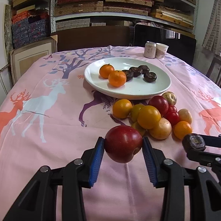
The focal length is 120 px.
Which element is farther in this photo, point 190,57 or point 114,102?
point 190,57

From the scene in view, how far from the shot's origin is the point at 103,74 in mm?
326

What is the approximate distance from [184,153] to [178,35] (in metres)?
1.548

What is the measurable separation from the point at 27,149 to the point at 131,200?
18.8cm

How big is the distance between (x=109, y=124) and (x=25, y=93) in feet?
0.956

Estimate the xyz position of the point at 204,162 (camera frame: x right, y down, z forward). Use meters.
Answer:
(0.117, 0.067, 0.100)

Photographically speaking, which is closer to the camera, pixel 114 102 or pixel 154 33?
pixel 114 102

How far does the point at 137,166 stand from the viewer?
6.11 inches

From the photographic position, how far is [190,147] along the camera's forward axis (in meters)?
0.129

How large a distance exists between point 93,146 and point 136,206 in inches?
4.52

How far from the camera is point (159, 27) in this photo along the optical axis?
1.160 metres

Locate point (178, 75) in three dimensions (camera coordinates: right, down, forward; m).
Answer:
(0.280, -0.149, 0.404)

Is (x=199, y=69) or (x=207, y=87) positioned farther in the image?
(x=199, y=69)

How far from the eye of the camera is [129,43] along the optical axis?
3.879 feet

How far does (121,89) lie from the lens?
297 mm

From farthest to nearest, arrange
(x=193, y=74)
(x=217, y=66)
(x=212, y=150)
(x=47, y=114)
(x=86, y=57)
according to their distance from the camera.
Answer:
(x=217, y=66), (x=86, y=57), (x=193, y=74), (x=47, y=114), (x=212, y=150)

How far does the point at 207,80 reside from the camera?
0.387m

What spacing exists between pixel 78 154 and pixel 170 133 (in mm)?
160

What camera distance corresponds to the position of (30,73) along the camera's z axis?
401 mm

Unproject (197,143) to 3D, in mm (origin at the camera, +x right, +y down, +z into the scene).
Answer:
(124, 49, 129)

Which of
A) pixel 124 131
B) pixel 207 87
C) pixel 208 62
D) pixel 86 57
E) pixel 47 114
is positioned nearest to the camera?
pixel 124 131

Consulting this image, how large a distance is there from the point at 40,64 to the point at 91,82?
421 mm

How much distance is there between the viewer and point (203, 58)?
1.136m
